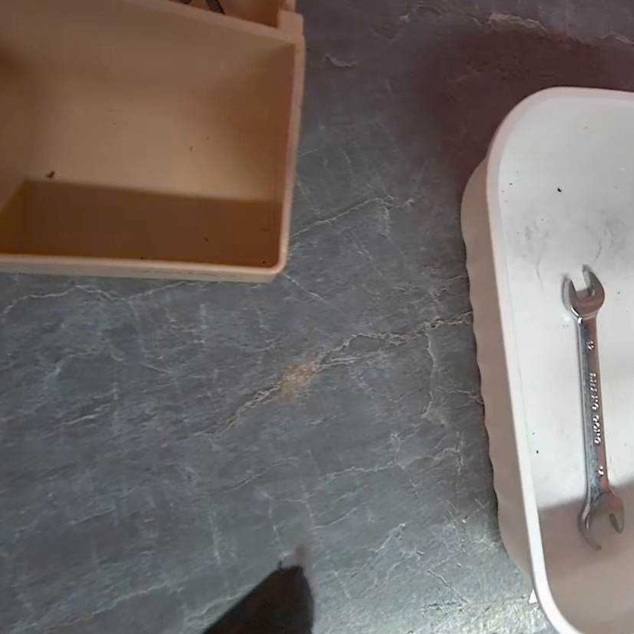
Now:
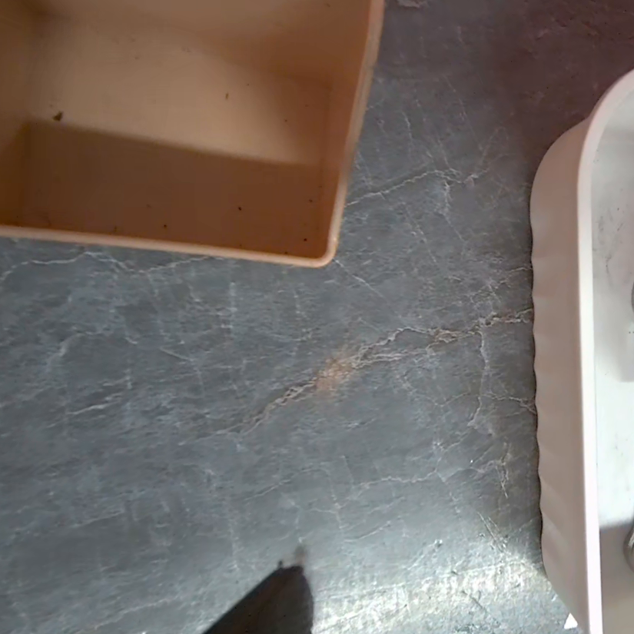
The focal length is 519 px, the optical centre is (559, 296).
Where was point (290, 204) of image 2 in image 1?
[247, 233]
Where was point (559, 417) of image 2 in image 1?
[496, 396]
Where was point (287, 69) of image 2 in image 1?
[240, 123]
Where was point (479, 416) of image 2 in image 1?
[431, 408]
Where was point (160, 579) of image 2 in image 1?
[149, 568]
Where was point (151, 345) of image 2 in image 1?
[134, 361]
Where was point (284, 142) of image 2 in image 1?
[240, 182]
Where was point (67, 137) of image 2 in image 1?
[59, 190]
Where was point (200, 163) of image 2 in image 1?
[170, 204]
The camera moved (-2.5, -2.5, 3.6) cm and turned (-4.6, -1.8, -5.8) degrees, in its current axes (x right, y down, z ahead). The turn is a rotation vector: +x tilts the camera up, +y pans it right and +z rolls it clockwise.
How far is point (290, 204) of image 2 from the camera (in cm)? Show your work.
Match in image 1: (247, 233)
Lens distortion: small
With the camera's turn undone = (247, 233) rotated by (4.6, 1.8, 5.8) degrees = (274, 161)
Parallax in y = 161 − 204 = -43 px
Pixels from centre = 161 − 296 = -135 px
Depth = (focal length × move down − pixels from centre × move ahead) ÷ parallax = (519 × (-2.5) − (-135) × 3.6) ÷ (-43) = (-1297.5 − (-486)) ÷ (-43) = -811.5 ÷ (-43) = 18.9 cm
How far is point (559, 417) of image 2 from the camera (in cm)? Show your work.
Match in image 1: (496, 396)
Lens distortion: small, but non-square pixels can throw off triangulation
Estimated depth ≈ 21.3 cm
